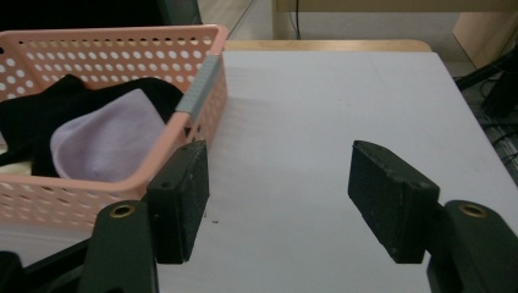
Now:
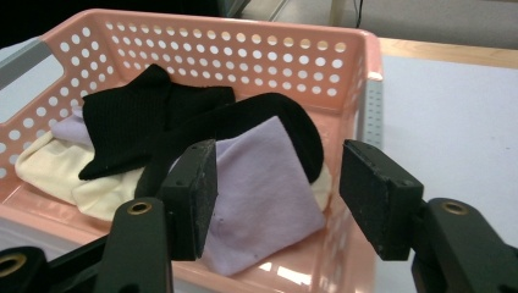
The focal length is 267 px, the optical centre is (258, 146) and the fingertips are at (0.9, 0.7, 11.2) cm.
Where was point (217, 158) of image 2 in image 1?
[86, 122]
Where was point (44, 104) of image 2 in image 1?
out of view
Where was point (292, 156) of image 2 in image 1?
[156, 118]
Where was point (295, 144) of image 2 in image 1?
[158, 109]
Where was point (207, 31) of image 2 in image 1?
[105, 39]
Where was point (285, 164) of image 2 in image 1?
[150, 124]
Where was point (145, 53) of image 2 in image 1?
[59, 65]
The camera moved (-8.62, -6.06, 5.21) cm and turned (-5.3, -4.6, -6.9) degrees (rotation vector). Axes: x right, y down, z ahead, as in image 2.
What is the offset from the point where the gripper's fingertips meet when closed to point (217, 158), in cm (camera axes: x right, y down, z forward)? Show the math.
In image 1: (86, 122)
Lens distortion: small
Without the rotation = (86, 122) rotated by (5.3, 4.6, 6.9) degrees = (118, 80)
Disparity in x = 118 - 217 = -99 px
Pixels from centre = 118 - 258 = -140 px
Depth = (focal length * move right - pixels from centre * move ahead) / disparity = (267 * (-8.62) - (-140) * 5.21) / (-99) = (-2301.54 - (-729.4)) / (-99) = -1572.14 / (-99) = 15.9 cm
Right of the camera = (x - centre x) * depth / focal length = (217 - 258) * 15.9 / 267 = -2.4 cm
Down from the camera = (y - centre y) * depth / focal length = (158 - 146) * 15.9 / 267 = 0.7 cm
Offset = (right, down, depth) - fingertips = (-2.4, 0.7, 15.9) - (0.9, 0.7, 11.2) = (-3.3, 0.0, 4.7) cm
Between the fingers? no
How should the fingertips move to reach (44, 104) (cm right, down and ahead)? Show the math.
In image 1: out of view, so can't triangulate
Estimated depth: about 24.6 cm
Right of the camera: about -20.0 cm
Down from the camera: about -3.9 cm
Offset = (right, down, depth) - fingertips = (-20.0, -3.9, 24.6) - (0.9, 0.7, 11.2) = (-20.9, -4.6, 13.4) cm
Between the fingers? no
